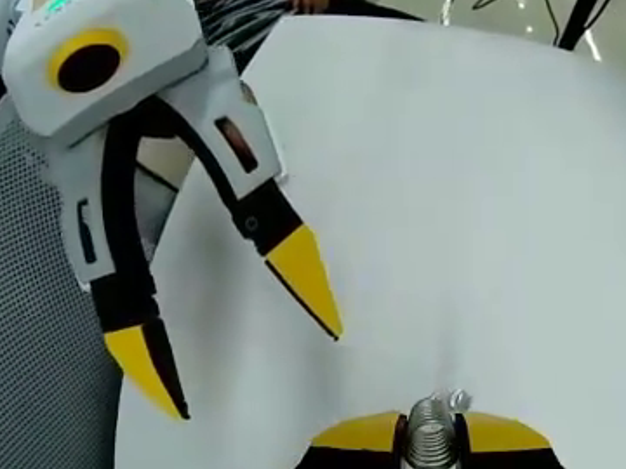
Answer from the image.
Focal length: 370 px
the spring at <437, 436> or the spot at <378, 323> farther away: the spot at <378, 323>
estimated depth of the spot at <449, 106>: 307mm
depth reading for the spot at <508, 433>: 76mm
estimated 3D distance, the spring at <437, 436> to the spot at <419, 348>: 126mm
point-to-point distance the spot at <425, 124>–the spot at <143, 58>: 248mm
